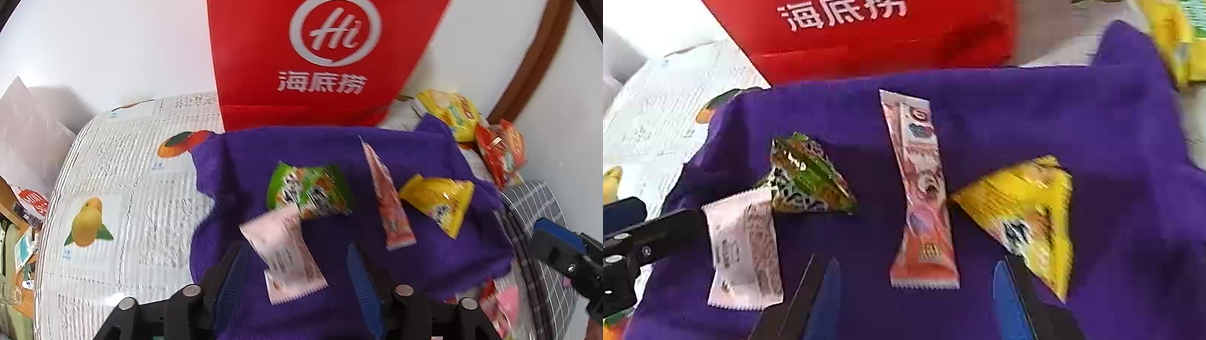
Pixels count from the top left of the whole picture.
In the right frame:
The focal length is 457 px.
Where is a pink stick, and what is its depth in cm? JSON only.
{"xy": [922, 194], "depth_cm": 26.5}
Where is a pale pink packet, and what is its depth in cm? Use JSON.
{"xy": [747, 246], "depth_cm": 27.7}
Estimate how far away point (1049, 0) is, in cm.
39.1
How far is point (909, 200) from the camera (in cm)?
26.3
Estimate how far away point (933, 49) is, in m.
0.335
